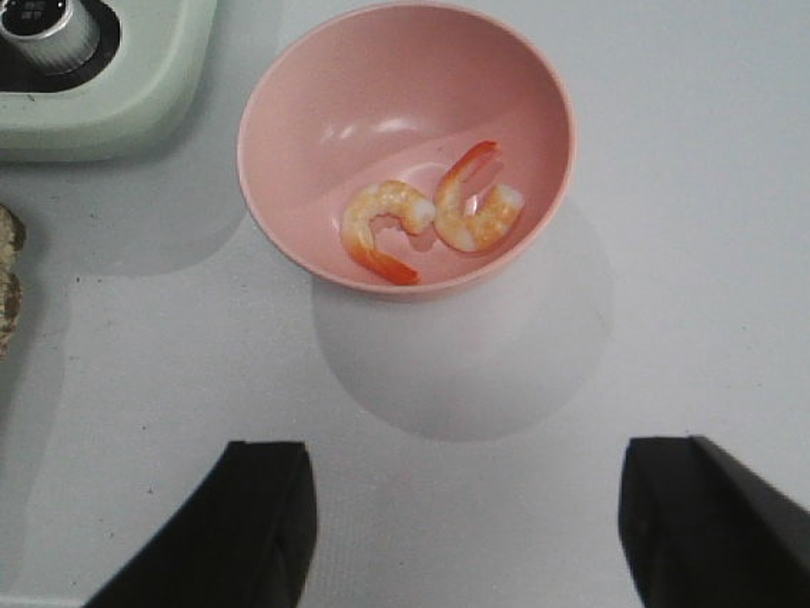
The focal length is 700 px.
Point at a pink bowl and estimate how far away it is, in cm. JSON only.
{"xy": [388, 90], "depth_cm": 32.6}
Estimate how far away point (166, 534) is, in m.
0.089
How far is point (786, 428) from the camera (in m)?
0.292
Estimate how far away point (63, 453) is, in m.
0.298
